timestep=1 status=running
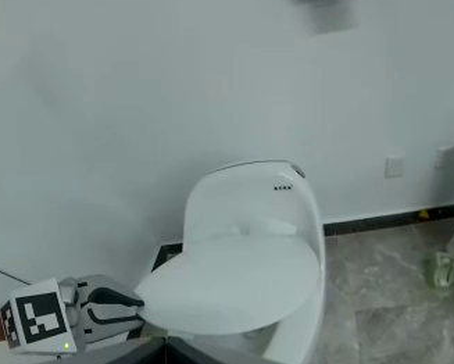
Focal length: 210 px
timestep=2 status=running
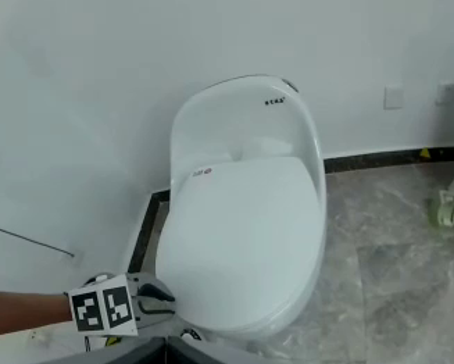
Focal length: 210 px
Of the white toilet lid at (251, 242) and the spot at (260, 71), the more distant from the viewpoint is the spot at (260, 71).
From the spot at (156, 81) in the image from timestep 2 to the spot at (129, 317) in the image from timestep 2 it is 31.7 inches.
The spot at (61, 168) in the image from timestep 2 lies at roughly 27.3 inches from the camera.
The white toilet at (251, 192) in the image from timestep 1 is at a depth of 23.8 inches.
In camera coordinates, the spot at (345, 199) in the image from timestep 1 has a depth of 36.6 inches.
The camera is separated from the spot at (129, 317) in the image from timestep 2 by 8.7 inches.
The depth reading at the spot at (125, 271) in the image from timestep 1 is 35.6 inches.
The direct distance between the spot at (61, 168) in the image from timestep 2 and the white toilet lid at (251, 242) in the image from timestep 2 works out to 30.7 inches.
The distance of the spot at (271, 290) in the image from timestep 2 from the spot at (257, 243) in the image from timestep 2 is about 4.0 inches.
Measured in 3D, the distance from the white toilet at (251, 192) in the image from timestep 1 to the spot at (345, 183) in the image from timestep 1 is 20.1 inches.
